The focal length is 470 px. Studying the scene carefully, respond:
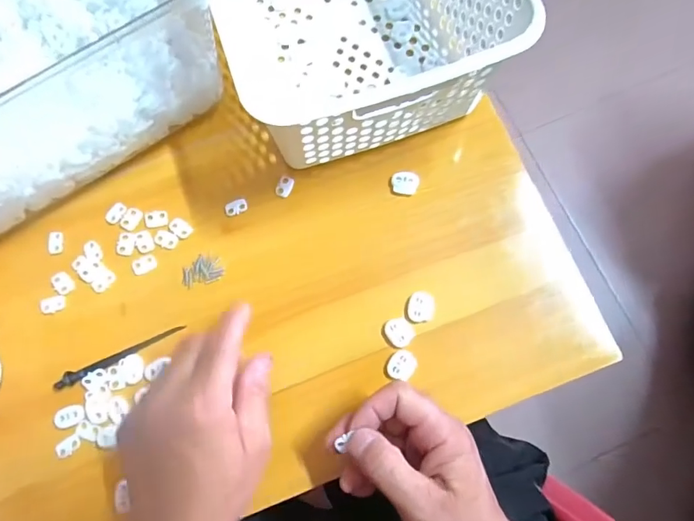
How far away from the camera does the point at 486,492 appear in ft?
0.959

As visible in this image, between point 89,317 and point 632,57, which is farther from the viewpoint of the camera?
point 632,57

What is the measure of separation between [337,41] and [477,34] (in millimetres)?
128

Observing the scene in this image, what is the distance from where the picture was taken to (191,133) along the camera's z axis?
414 mm

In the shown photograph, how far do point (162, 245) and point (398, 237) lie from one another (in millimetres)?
199

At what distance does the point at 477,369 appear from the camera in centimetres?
36.3

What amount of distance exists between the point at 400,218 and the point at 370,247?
0.035 m

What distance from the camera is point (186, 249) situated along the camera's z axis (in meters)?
0.387

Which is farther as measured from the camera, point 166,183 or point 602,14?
point 602,14

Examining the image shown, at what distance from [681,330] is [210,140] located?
0.880 m

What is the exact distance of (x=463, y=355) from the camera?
0.366 m

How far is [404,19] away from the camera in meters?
0.433

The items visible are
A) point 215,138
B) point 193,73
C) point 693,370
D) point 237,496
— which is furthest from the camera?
point 693,370

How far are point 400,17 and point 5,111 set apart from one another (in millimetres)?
349

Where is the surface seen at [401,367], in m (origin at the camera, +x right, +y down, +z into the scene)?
(0.042, 0.083, 0.362)

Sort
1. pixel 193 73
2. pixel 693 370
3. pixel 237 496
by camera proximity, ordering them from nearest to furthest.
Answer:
pixel 237 496
pixel 193 73
pixel 693 370

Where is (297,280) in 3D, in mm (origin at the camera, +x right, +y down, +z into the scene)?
(-41, 16, 387)

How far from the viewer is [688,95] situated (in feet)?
3.722

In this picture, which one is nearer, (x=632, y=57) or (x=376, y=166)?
(x=376, y=166)

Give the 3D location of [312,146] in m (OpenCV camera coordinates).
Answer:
(-0.027, -0.087, 0.354)

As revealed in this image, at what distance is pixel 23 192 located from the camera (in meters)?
0.353

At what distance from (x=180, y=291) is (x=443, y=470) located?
0.239 meters

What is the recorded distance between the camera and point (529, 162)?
100.4 centimetres
